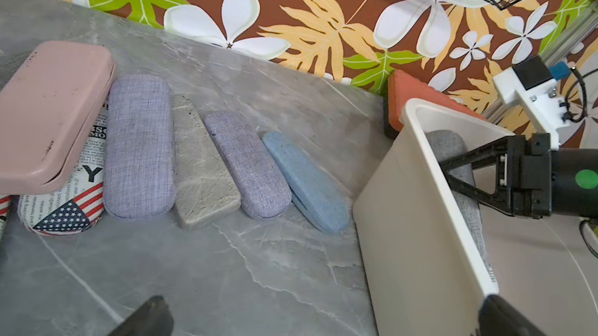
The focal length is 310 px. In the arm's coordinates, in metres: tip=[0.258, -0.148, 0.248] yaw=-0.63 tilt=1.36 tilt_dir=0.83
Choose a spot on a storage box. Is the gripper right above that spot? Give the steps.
Storage box: pixel (18, 150)
Where the gripper would land: below the picture
Offset right in the picture ≈ -0.184 m
Offset up in the picture ≈ 0.142 m
Picture right, in the arm's axes = (cos(yaw), sin(yaw)) = (cos(-0.63), sin(-0.63)) = (0.808, -0.589)
Picture up, in the arm's axes = (-sin(yaw), cos(yaw)) = (0.589, 0.808)
Move = offset right · picture right + offset up · picture up = -0.184 · (0.808, -0.589) + 0.142 · (0.589, 0.808) = (-0.065, 0.223) m
Goal = tip + move = (0.258, -0.148) + (-0.065, 0.223) = (0.193, 0.075) m
Length of the move = √((-0.065)² + 0.223²) = 0.232 m
Lined up (within 0.02 m)? 0.232 ≥ 0.02, so no
